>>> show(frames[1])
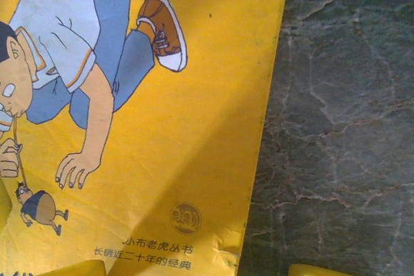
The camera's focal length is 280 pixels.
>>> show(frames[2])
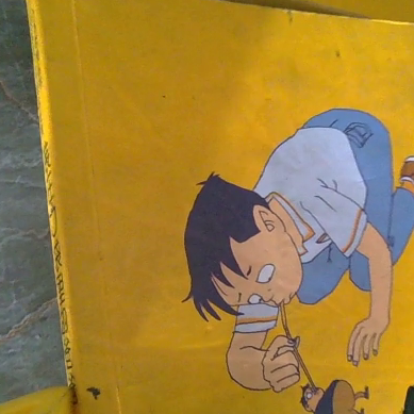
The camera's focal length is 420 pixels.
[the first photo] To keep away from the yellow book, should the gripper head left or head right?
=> Right
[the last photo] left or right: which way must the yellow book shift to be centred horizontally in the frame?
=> Left
